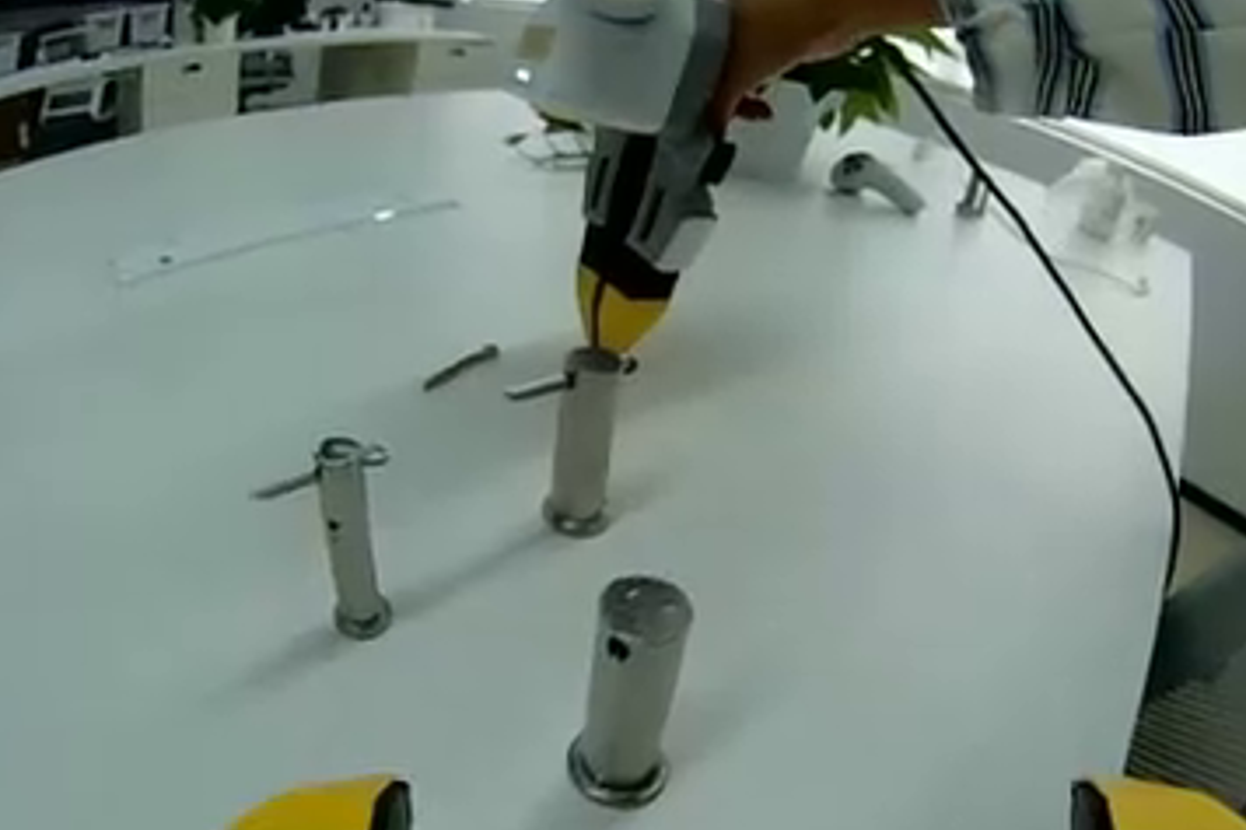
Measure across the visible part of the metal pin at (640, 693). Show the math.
Real size ~ 1.9 cm
Edges: (590, 685), (673, 699)
Size in the image = sqrt((673 - 590)**2 + (699 - 685)**2) = 84 px
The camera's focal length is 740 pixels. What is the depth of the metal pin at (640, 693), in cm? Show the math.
Depth = focal length * real size / size in the image = 740 * 1.9 / 84 = 16.7 cm
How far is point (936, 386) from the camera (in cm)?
44.1
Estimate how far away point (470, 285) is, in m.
0.425
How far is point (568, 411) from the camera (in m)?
0.237
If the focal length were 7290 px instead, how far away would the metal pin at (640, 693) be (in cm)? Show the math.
Depth = focal length * real size / size in the image = 7290 * 1.9 / 84 = 164.9 cm
